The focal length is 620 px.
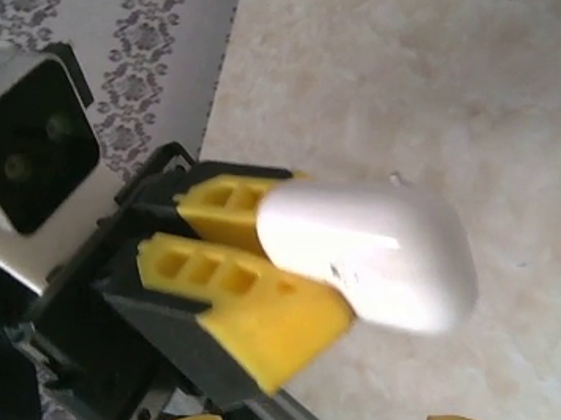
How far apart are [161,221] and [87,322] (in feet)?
0.13

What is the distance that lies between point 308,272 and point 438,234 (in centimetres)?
3.8

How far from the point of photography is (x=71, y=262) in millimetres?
199

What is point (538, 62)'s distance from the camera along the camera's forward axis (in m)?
0.38

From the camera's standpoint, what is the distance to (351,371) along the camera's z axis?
0.48 m

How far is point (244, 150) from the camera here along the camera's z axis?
0.65 metres

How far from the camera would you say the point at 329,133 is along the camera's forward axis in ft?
1.76

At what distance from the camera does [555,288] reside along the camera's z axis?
349 millimetres

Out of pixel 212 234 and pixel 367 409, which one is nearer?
pixel 212 234

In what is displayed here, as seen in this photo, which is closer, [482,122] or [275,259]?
[275,259]

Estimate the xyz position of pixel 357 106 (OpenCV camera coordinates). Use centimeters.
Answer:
(6.4, -8.5, 51.1)

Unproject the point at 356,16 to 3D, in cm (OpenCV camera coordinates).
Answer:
(6.5, -16.6, 52.9)

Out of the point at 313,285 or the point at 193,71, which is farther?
the point at 193,71

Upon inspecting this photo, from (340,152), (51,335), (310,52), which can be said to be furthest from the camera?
(310,52)

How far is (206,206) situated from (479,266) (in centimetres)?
25.0

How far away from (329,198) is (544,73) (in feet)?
0.91

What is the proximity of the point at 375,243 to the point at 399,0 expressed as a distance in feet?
1.29

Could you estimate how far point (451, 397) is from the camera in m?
0.40

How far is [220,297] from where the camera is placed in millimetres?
171

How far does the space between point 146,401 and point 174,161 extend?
9.0 cm

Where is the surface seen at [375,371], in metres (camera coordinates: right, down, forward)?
(0.070, 0.120, 0.456)

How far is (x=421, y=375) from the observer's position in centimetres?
42.1

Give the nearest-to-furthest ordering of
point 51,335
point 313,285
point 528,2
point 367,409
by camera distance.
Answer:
point 313,285 < point 51,335 < point 528,2 < point 367,409
